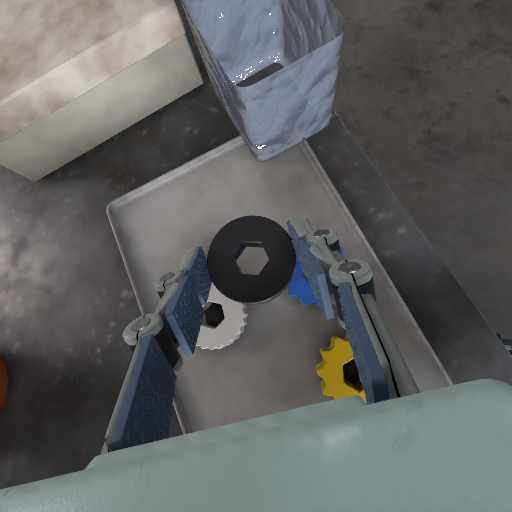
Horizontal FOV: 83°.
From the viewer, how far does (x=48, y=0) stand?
258 mm

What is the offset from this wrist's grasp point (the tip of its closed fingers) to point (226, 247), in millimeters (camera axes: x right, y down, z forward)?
(-15, -10, 18)

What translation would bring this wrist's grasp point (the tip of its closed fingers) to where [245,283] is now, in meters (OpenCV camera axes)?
(-0.003, 0.013, 0.011)

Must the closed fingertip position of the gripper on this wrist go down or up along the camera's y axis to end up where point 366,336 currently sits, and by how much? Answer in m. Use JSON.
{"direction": "down", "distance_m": 0.017}

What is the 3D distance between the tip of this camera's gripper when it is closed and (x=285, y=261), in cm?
2.5

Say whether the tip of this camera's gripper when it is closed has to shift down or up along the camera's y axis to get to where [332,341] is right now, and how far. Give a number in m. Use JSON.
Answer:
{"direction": "down", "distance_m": 0.064}

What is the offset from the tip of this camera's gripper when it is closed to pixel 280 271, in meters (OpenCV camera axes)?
(0.019, 0.005, 0.009)

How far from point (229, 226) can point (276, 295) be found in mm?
55

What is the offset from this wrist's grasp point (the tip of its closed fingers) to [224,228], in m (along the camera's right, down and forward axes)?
(-0.017, -0.023, 0.021)

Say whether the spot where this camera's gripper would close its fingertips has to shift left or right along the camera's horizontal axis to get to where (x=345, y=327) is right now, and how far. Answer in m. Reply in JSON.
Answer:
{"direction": "right", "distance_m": 0.038}

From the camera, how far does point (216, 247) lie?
0.620 feet

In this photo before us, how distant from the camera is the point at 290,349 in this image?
24.5cm

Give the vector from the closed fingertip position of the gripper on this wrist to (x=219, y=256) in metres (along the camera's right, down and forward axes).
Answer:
(-0.020, -0.004, 0.017)

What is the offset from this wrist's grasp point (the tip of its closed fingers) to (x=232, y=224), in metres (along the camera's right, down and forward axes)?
(-0.012, -0.026, 0.020)

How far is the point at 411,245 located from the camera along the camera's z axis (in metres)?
0.252

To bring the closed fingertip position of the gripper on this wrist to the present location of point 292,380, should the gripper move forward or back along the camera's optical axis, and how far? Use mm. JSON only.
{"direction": "forward", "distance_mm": 69}

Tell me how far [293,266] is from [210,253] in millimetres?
55

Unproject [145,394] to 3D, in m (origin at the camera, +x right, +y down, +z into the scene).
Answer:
(-0.035, 0.044, 0.090)

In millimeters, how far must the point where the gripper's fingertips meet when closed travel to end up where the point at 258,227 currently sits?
30

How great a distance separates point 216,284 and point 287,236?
0.055m
